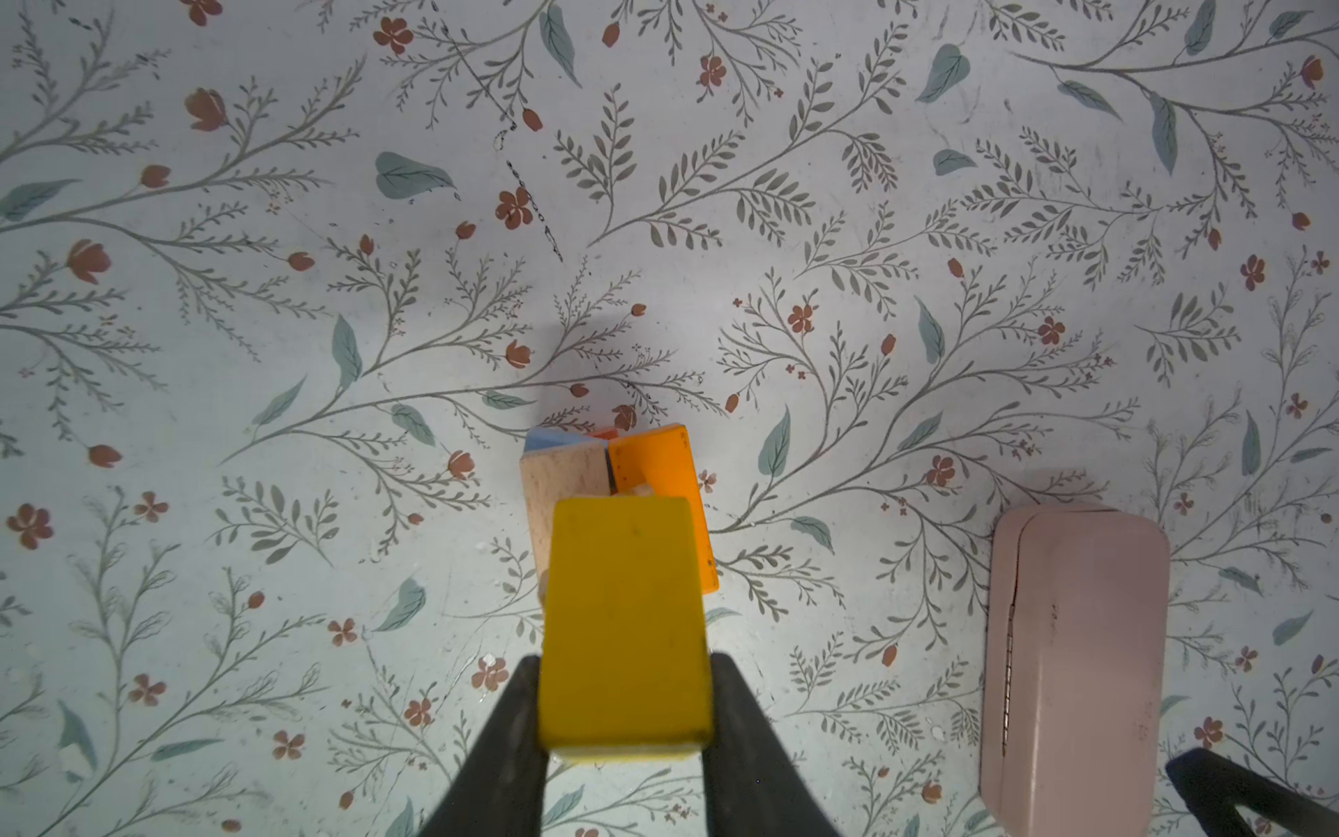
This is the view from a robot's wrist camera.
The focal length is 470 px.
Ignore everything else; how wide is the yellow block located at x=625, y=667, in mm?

29 mm

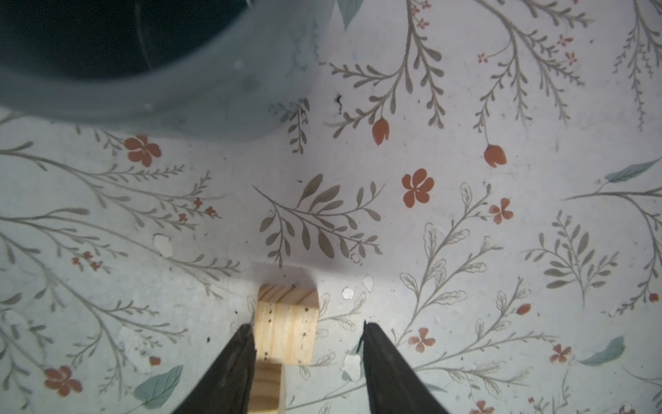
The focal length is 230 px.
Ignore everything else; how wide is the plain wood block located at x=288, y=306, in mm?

28 mm

